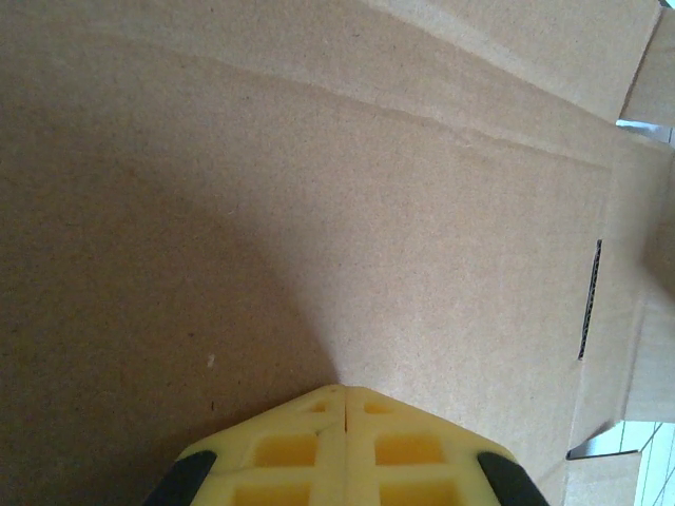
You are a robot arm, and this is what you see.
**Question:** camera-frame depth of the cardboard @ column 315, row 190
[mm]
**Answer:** 84 mm

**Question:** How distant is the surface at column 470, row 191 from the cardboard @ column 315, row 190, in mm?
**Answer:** 56 mm

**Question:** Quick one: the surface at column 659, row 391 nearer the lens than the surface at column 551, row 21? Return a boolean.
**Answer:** false

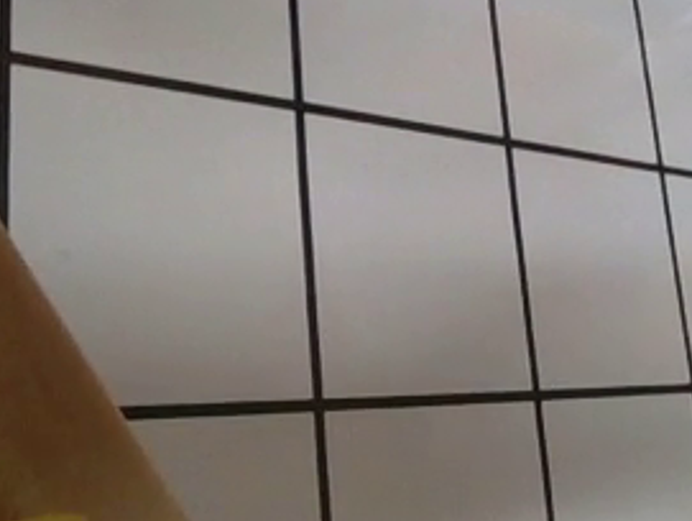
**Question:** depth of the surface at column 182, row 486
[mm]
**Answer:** 292 mm

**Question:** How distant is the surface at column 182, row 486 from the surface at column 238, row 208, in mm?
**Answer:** 86 mm

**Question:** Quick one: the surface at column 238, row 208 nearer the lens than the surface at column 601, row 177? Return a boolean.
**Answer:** true

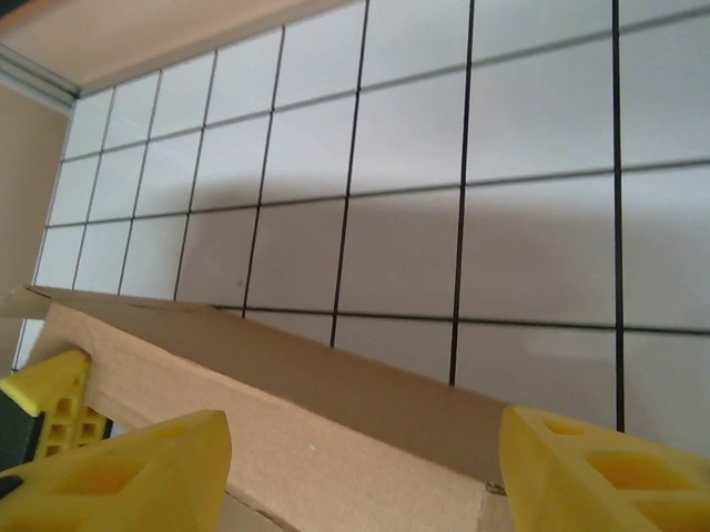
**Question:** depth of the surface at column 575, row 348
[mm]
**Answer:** 268 mm

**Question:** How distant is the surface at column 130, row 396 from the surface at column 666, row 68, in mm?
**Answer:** 367 mm

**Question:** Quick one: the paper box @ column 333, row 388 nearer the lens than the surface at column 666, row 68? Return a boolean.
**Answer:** true

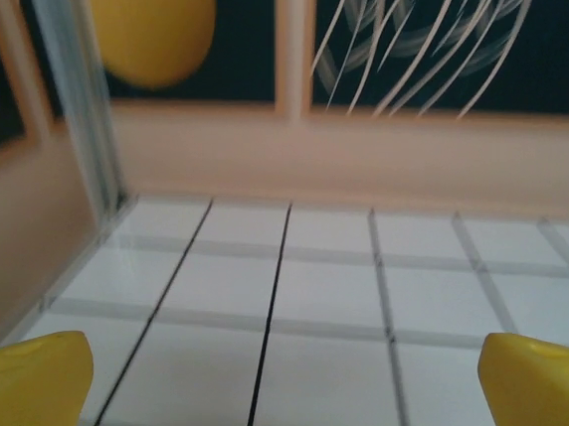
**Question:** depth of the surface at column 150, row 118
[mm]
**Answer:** 501 mm

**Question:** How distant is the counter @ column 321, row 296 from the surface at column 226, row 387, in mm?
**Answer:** 122 mm

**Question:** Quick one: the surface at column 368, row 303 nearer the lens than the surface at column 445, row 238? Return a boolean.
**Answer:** true

